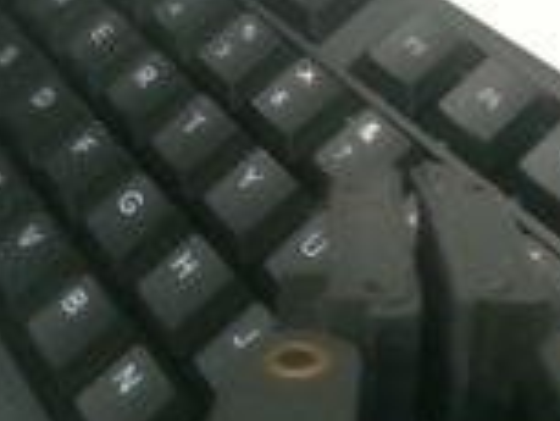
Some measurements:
Compute the norm of the vector from the surface at 342,148 to the surface at 82,210.
(A) 52 millimeters (B) 109 millimeters
-> A
what is distance of the surface at 342,148 to the camera
(A) 141 millimeters (B) 231 millimeters
-> A
Going by depth from the camera, is the surface at 528,115 the nearer one relative to the surface at 82,210?
(A) Yes (B) No
-> A
Is the surface at 71,144 nearer to the camera than the surface at 378,148, or the other way round?
(A) the surface at 71,144 (B) the surface at 378,148
-> B
